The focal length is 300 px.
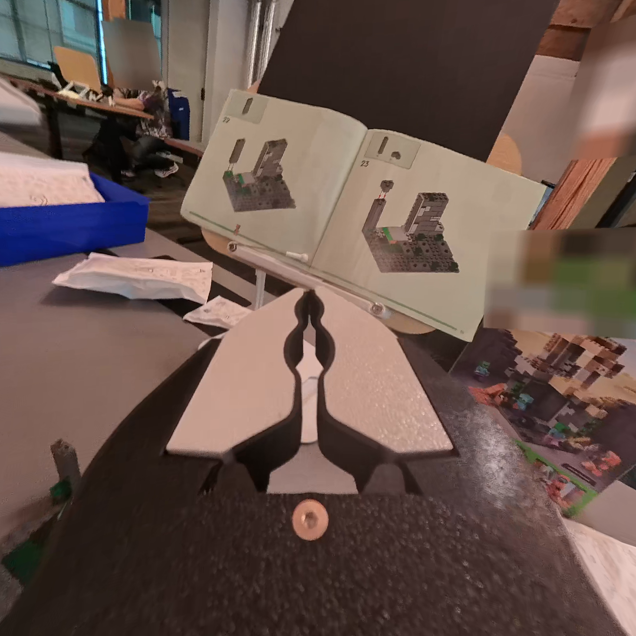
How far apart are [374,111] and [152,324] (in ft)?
1.393

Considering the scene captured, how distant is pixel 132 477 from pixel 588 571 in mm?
455

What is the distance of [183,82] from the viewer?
459.2 cm

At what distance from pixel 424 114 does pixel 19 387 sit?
1.743ft

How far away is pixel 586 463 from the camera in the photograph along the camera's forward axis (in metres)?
0.347

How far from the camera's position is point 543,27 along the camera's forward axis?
0.992 ft

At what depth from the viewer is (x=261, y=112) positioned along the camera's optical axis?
0.357 meters

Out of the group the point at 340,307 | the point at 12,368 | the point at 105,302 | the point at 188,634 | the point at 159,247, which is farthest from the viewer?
the point at 159,247

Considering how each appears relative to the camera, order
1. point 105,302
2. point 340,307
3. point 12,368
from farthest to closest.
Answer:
point 105,302 > point 12,368 > point 340,307

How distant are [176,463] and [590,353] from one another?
16.15 inches

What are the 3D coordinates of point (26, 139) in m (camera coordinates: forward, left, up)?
(3.651, 3.763, 2.308)

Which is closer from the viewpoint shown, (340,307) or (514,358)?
(340,307)

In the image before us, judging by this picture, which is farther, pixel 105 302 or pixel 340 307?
pixel 105 302

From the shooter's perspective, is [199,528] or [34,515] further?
[34,515]

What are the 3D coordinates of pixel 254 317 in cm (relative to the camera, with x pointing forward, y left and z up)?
(10.5, 2.3, 0.1)

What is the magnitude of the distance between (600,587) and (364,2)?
26.27 inches

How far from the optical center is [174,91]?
3.526m

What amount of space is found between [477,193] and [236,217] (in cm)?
27.2

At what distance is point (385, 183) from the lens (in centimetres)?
32.2

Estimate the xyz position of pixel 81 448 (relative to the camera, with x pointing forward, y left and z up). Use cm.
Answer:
(28.7, 23.1, -12.5)

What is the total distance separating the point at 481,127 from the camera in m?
0.311

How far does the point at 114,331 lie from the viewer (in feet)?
1.397

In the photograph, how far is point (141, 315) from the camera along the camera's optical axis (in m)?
0.471
